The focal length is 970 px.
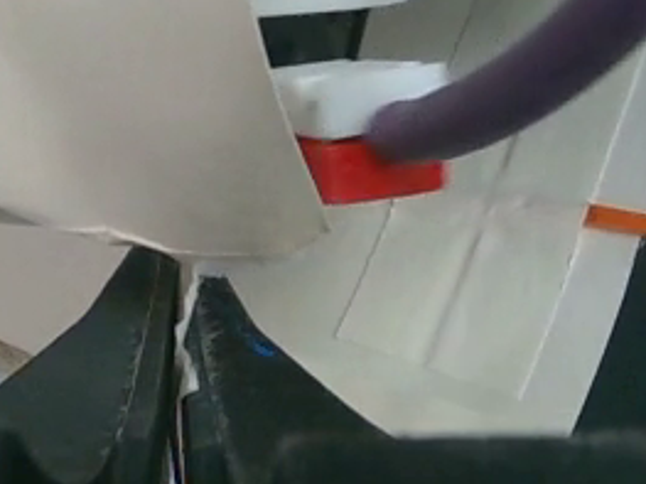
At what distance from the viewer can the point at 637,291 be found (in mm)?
459

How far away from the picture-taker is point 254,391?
89 mm

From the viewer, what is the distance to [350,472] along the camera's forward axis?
34 millimetres

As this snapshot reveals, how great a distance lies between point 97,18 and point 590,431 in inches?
15.22

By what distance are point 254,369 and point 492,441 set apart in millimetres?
61

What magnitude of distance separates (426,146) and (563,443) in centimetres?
5.9

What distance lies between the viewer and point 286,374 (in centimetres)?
9.4

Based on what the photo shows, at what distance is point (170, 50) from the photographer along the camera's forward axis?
9.6cm

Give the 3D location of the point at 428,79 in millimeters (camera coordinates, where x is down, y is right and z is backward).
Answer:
(-16, 10, -98)

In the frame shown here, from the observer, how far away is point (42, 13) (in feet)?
0.317

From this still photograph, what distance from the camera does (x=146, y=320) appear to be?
10.7cm

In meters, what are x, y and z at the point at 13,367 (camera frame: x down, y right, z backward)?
(0.045, -0.111, -0.341)

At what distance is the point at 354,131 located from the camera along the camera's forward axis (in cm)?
9.7

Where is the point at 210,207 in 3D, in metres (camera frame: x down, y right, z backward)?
(-0.004, -0.013, -0.106)

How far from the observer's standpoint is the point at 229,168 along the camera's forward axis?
103 millimetres
